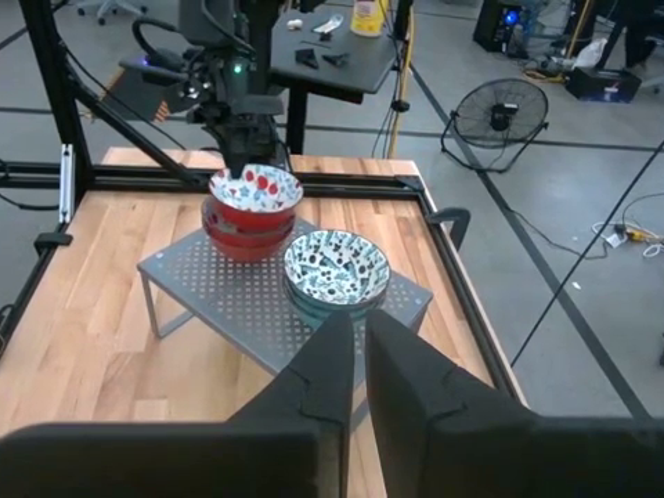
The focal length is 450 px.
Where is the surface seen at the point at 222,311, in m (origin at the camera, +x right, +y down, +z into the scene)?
(-0.131, 0.075, 0.531)

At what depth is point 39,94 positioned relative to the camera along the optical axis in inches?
109.74

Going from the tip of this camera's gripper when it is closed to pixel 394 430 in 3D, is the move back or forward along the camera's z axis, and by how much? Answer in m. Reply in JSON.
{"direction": "back", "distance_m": 0.029}

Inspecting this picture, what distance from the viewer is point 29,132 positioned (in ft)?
8.023

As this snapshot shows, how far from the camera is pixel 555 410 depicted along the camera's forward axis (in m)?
1.615

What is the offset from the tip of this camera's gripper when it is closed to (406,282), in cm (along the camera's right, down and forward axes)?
(9.2, 2.7, 49.9)

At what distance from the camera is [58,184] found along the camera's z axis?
0.877 m

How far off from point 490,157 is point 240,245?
2.821m

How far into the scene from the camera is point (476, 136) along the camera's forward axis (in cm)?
287.4

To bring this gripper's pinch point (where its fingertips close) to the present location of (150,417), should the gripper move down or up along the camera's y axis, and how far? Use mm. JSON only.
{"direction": "down", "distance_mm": 198}

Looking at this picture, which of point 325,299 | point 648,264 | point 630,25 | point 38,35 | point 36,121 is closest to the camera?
point 325,299

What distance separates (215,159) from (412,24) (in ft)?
2.891

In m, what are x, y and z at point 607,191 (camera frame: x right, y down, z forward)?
(1.757, -0.366, 2.891)

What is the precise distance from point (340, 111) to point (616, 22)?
2910 mm

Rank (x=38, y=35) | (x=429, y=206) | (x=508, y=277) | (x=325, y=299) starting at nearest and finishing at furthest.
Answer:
(x=325, y=299), (x=38, y=35), (x=429, y=206), (x=508, y=277)

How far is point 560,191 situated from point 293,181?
8.785 ft

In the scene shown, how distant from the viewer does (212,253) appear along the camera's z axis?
1.972 feet

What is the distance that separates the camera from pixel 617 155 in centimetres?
331.5

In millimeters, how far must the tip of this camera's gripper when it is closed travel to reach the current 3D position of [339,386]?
42

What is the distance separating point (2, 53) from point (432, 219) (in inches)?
145.78

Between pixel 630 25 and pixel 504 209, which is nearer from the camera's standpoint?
pixel 504 209

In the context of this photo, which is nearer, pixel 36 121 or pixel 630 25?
pixel 36 121

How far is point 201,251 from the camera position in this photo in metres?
0.603

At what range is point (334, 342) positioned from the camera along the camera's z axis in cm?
8.5

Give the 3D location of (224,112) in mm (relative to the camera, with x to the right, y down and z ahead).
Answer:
(-131, -166, 542)

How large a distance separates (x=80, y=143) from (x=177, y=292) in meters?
0.490

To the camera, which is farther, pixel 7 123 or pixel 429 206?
pixel 7 123
